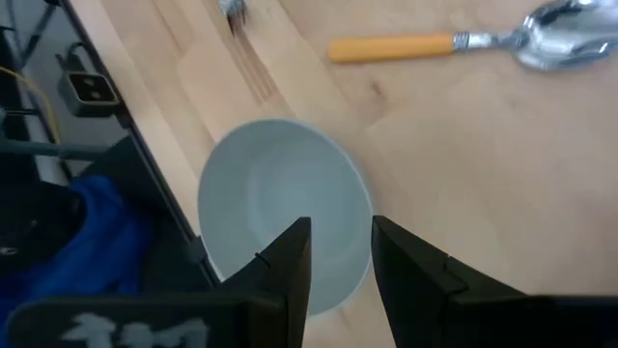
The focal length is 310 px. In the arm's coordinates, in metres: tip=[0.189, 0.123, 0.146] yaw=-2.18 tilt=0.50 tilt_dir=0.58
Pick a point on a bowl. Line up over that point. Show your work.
Bowl: at (282, 175)
Spot straight below the gripper: (414, 167)
Offset right in the image ≈ -0.115 m
Offset up in the image ≈ -0.015 m
Image right, in the arm's axes = (cos(yaw), sin(yaw)) = (cos(-2.18), sin(-2.18)) = (-0.572, -0.820)
Image up, in the arm's axes = (-sin(yaw), cos(yaw)) = (0.820, -0.572)
Move = offset right × image right + offset up × image up = -0.115 × (-0.572, -0.820) + (-0.015) × (0.820, -0.572) = (0.053, 0.103) m
Goal = tip + move = (0.189, 0.123) + (0.053, 0.103) = (0.242, 0.226) m
Distance to move = √(0.053² + 0.103²) = 0.116 m
Lined up already (within 0.02 m)? 0.116 ≥ 0.02, so no
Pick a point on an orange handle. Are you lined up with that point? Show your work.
Orange handle: at (396, 47)
Spot straight below the gripper: (414, 167)
Offset right in the image ≈ -0.017 m
Offset up in the image ≈ 0.091 m
Image right, in the arm's axes = (cos(yaw), sin(yaw)) = (cos(-2.18), sin(-2.18)) = (-0.572, -0.820)
Image up, in the arm's axes = (-sin(yaw), cos(yaw)) = (0.820, -0.572)
Move = offset right × image right + offset up × image up = -0.017 × (-0.572, -0.820) + 0.091 × (0.820, -0.572) = (0.084, -0.038) m
Goal = tip + move = (0.189, 0.123) + (0.084, -0.038) = (0.273, 0.085) m
Distance to move = √(0.084² + (-0.038)²) = 0.092 m
Lined up (within 0.02 m)? 0.092 ≥ 0.02, so no
